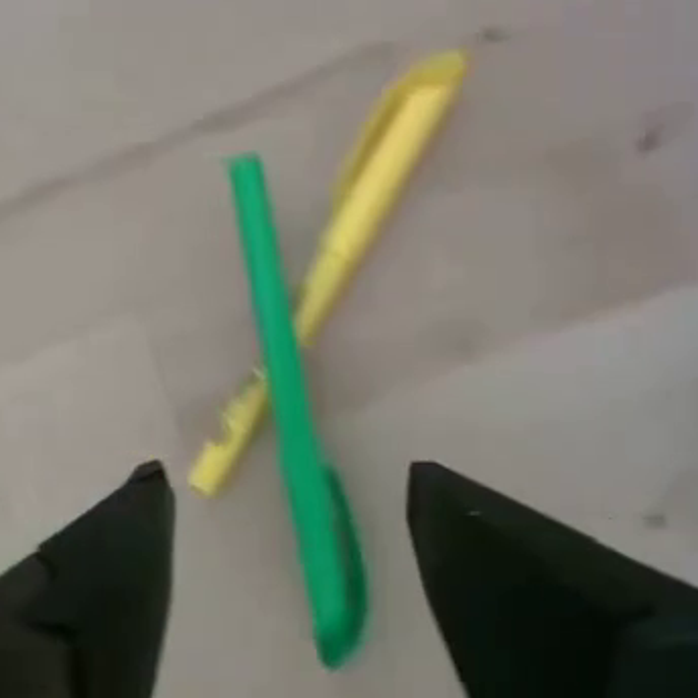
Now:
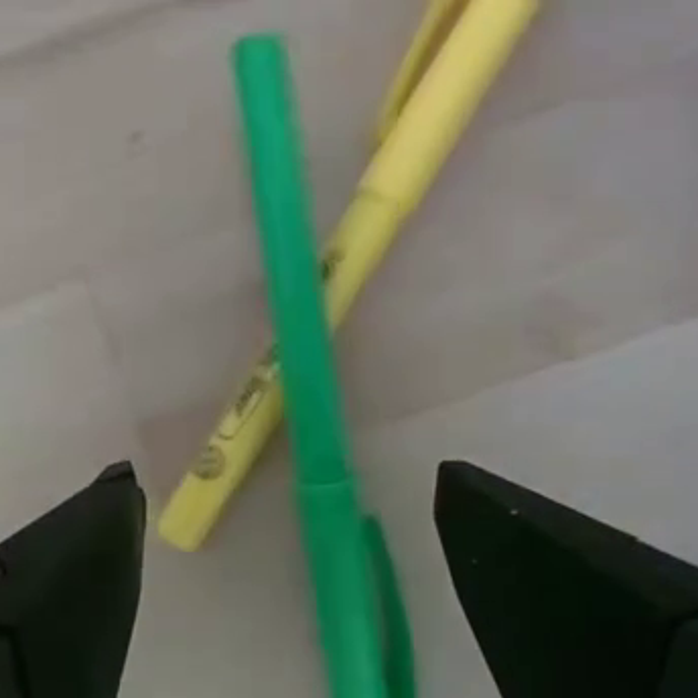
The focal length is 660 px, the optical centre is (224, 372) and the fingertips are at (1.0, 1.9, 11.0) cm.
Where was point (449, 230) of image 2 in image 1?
[386, 274]
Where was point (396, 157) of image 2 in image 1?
[344, 228]
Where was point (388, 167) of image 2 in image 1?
[339, 234]
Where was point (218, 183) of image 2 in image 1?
[225, 246]
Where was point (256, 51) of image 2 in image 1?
[244, 167]
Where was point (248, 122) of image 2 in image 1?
[240, 213]
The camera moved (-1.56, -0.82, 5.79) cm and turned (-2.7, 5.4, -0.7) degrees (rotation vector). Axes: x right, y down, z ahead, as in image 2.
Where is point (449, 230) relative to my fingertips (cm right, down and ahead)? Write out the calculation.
Same point in image 1: (386, 274)
Lens distortion: small
With the camera's turn undone = (386, 274) rotated by (2.7, -5.4, 0.7) degrees = (324, 246)
Parallax in x = 324 - 449 = -125 px
Pixels from centre = 324 - 224 = 100 px
Depth = (focal length * move right - pixels from centre * move ahead) / parallax = (660 * (-1.56) - 100 * 5.79) / (-125) = (-1029.6 - 579) / (-125) = -1608.6 / (-125) = 12.9 cm
Right of the camera = (x - centre x) * depth / focal length = (449 - 224) * 12.9 / 660 = 4.4 cm
Down from the camera = (y - centre y) * depth / focal length = (230 - 372) * 12.9 / 660 = -2.8 cm
From the fingertips = (right, down, depth) - fingertips = (4.4, -2.8, 12.9) - (1.0, 1.9, 11.0) = (3.4, -4.7, 1.9) cm
Between the fingers? no
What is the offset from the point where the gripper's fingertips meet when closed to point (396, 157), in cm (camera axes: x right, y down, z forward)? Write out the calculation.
Same point in image 1: (344, 228)
Lens distortion: small
With the camera's turn undone = (344, 228) rotated by (2.7, -5.4, 0.7) degrees = (284, 198)
Parallax in x = 284 - 396 = -112 px
Pixels from centre = 284 - 224 = 60 px
Depth = (focal length * move right - pixels from centre * move ahead) / parallax = (660 * (-1.56) - 60 * 5.79) / (-112) = (-1029.6 - 347.4) / (-112) = -1377 / (-112) = 12.3 cm
Right of the camera = (x - centre x) * depth / focal length = (396 - 224) * 12.3 / 660 = 3.2 cm
Down from the camera = (y - centre y) * depth / focal length = (157 - 372) * 12.3 / 660 = -4.0 cm
From the fingertips = (right, down, depth) - fingertips = (3.2, -4.0, 12.3) - (1.0, 1.9, 11.0) = (2.2, -5.9, 1.3) cm
Between the fingers? no
